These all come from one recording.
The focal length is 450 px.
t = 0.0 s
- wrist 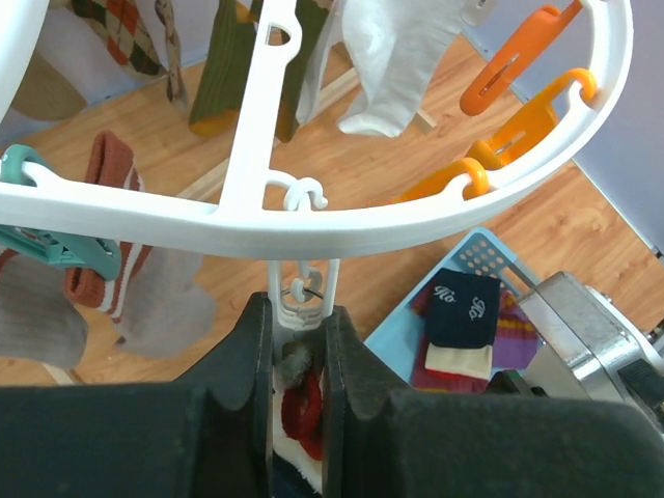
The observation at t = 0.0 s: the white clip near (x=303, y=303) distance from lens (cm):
13.0
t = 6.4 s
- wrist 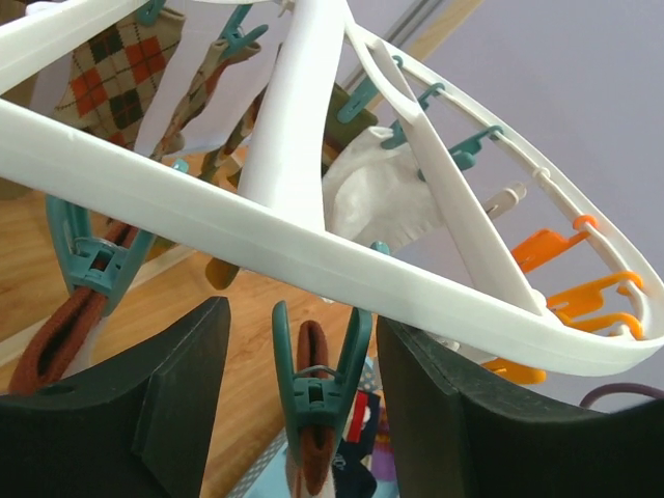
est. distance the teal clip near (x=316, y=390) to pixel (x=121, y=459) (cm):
7.5
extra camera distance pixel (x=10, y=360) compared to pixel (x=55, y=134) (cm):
36.0
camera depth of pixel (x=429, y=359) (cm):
9.6
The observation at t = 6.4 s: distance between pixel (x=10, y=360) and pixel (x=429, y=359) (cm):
51.0
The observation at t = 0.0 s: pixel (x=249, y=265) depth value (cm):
57.2
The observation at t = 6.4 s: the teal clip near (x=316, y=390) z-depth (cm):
13.2
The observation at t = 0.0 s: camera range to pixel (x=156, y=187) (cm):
57.3
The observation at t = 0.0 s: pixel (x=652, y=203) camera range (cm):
78.1
